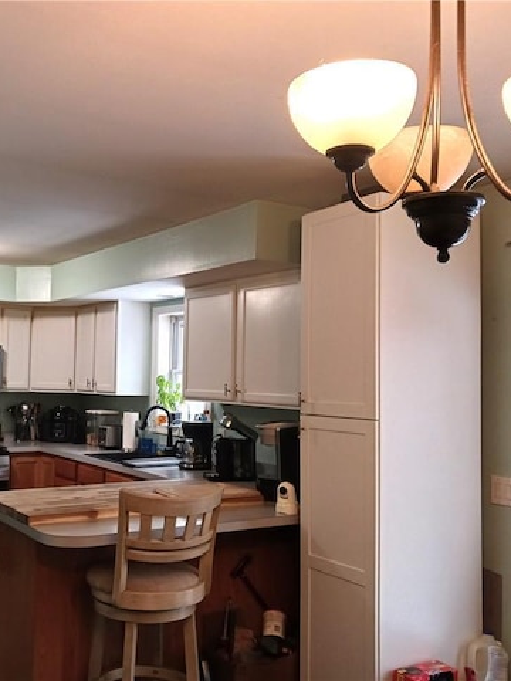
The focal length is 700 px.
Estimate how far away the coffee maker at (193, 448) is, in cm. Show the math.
Endpoints: (195, 420), (195, 470)
Actual size ≈ 32.1 cm
Size in the image = 470 - 420 = 50 px
Depth = focal length · actual size / size in the image = 700 · 32.1 / 50 = 449.4 cm
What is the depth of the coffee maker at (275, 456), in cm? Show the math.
Endpoints: (273, 421), (272, 500)
Actual size ≈ 38.4 cm
Size in the image = √((273 - 272)² + (500 - 421)²) = 79 px
Depth = focal length · actual size / size in the image = 700 · 38.4 / 79 = 340.3 cm
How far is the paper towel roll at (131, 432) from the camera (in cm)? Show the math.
Endpoints: (131, 411), (128, 452)
Actual size ≈ 30.6 cm
Size in the image = √((131 - 128)² + (452 - 411)²) = 41 px
Depth = focal length · actual size / size in the image = 700 · 30.6 / 41 = 522.4 cm
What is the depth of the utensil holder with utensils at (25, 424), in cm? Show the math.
Endpoints: (23, 401), (23, 442)
Actual size ≈ 35.8 cm
Size in the image = 442 - 401 = 41 px
Depth = focal length · actual size / size in the image = 700 · 35.8 / 41 = 611.2 cm
